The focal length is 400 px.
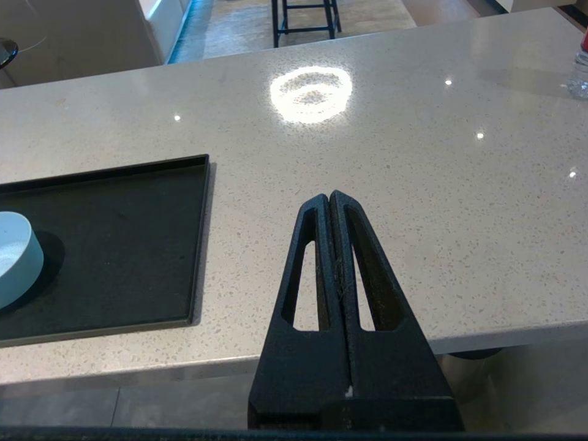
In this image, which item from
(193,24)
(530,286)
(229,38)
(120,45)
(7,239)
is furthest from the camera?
(193,24)

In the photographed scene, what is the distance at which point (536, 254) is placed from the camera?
14.83 inches

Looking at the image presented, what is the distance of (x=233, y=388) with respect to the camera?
1133 mm

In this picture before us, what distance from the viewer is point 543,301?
1.133 ft

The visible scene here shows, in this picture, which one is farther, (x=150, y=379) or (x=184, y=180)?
(x=184, y=180)

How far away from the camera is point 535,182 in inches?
17.16

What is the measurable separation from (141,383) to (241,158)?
295mm

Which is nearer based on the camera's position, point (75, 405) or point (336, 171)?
point (336, 171)

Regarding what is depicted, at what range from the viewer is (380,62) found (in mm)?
650

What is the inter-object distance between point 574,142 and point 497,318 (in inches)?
10.98

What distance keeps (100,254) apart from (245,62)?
0.44 m

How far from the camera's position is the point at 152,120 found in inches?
24.30

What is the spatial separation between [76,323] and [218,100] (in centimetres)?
39.8

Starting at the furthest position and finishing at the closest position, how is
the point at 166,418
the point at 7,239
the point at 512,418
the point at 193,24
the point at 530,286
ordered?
the point at 193,24, the point at 166,418, the point at 512,418, the point at 7,239, the point at 530,286

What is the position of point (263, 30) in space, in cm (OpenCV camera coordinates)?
(-20.7, -129.6, 268.3)

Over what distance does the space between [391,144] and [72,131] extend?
1.630 feet

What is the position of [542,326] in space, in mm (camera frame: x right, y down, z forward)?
(214, 91, 332)

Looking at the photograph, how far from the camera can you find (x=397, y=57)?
654 mm

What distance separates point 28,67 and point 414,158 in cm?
236.0

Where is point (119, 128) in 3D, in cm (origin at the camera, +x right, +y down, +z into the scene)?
(-27.3, -14.4, 61.5)

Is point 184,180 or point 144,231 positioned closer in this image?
point 144,231

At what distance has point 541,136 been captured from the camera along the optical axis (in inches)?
19.11

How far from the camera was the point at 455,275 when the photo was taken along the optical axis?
1.220 feet
